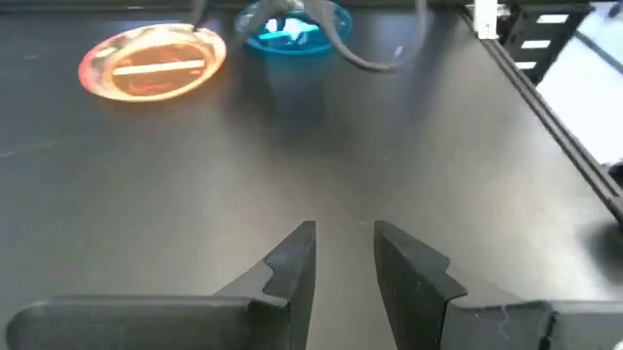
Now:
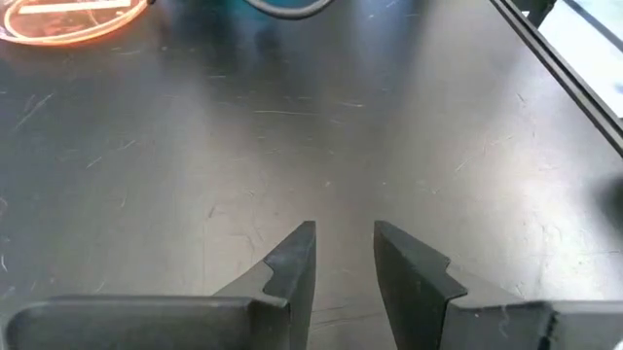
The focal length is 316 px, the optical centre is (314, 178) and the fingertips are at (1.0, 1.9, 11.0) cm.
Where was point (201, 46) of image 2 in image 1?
[260, 103]
